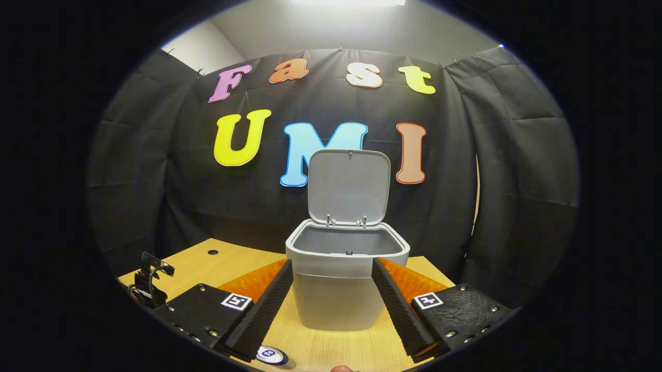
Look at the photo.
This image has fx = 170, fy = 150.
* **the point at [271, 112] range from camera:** 62.0 centimeters.
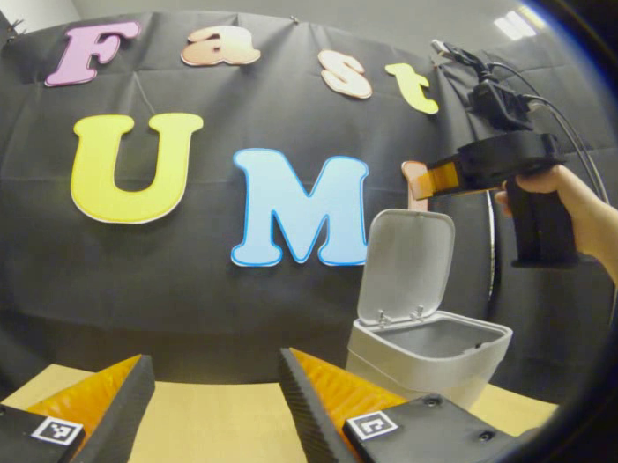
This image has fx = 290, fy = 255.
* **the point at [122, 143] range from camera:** 51.0 centimeters.
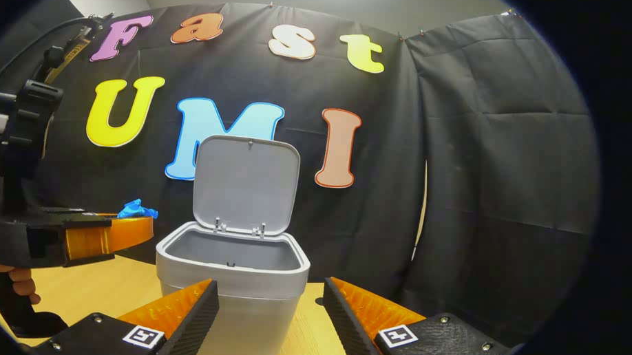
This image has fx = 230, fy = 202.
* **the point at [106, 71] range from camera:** 44.0 centimeters.
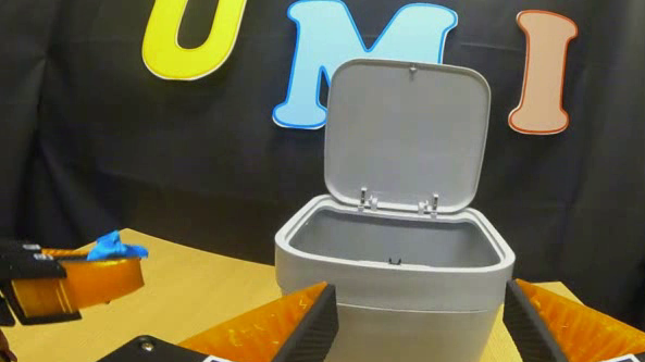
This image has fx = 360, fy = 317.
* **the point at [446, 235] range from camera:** 41.7 centimeters.
